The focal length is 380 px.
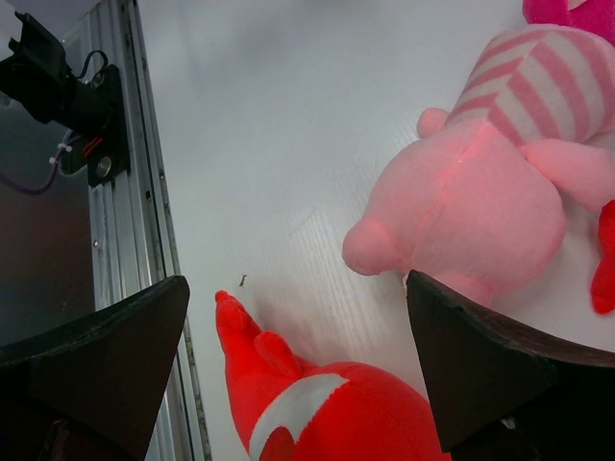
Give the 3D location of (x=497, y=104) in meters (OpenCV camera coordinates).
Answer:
(0.109, -0.075, 0.219)

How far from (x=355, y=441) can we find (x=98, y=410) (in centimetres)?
13.3

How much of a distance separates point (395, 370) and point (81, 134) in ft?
1.643

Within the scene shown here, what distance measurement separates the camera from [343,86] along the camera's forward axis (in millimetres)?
363

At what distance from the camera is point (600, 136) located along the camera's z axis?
0.249m

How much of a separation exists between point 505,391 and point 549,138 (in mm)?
189

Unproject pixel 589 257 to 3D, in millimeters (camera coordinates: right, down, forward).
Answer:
(175, 15, 235)

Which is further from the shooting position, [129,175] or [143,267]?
[129,175]

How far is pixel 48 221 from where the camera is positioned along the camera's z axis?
542 mm

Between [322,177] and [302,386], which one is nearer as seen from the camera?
[302,386]

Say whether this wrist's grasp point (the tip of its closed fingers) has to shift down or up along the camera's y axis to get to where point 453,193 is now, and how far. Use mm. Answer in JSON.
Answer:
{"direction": "up", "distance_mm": 42}

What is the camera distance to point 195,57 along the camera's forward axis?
1.605 ft

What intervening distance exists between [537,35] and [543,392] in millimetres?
229

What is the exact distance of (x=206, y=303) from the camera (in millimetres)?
367

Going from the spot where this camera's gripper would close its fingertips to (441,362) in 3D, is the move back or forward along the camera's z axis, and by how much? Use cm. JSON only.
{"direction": "back", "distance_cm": 3.9}

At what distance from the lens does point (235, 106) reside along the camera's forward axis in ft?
1.398

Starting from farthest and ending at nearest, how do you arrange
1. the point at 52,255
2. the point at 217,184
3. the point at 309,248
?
the point at 52,255
the point at 217,184
the point at 309,248

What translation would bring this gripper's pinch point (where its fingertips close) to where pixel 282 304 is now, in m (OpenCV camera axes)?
(-0.017, 0.042, 0.178)

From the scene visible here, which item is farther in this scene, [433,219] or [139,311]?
[433,219]

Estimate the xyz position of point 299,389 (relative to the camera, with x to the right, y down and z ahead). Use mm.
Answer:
(-6, 92, 223)

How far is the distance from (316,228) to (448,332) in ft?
0.764

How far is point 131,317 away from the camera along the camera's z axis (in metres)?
0.102

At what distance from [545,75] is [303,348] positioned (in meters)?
0.247

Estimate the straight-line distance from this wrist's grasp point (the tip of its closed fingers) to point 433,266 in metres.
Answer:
0.095

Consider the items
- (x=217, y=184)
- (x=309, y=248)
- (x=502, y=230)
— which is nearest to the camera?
(x=502, y=230)

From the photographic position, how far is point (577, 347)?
0.252 ft

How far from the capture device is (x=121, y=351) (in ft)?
0.317
